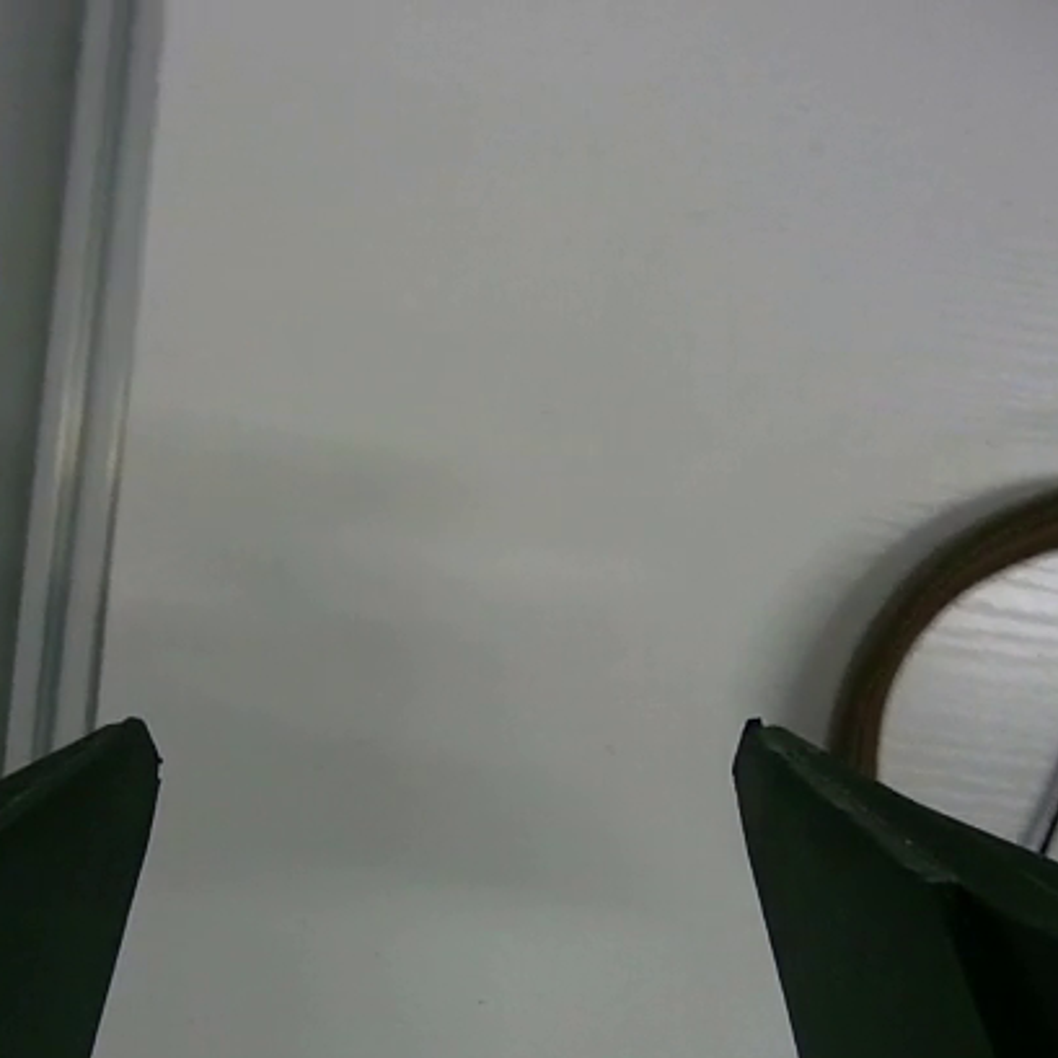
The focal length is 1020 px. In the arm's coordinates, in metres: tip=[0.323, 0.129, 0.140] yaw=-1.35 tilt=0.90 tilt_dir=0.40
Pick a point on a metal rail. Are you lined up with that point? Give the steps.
Metal rail: at (78, 389)
Spot straight below the gripper: (566, 695)
Offset right in the image ~ -0.149 m
Offset up in the image ~ 0.093 m
Image right, in the arm's axes = (cos(yaw), sin(yaw)) = (cos(-1.35), sin(-1.35)) = (0.219, -0.976)
Image up, in the arm's axes = (-sin(yaw), cos(yaw)) = (0.976, 0.219)
Move = offset right * image right + offset up * image up = -0.149 * (0.219, -0.976) + 0.093 * (0.976, 0.219) = (0.058, 0.166) m
New position = tip + move = (0.323, 0.129) + (0.058, 0.166) = (0.381, 0.295) m
Distance to move = sqrt(0.058**2 + 0.166**2) = 0.176 m
Lined up (within 0.02 m)? 0.176 >= 0.02, so no
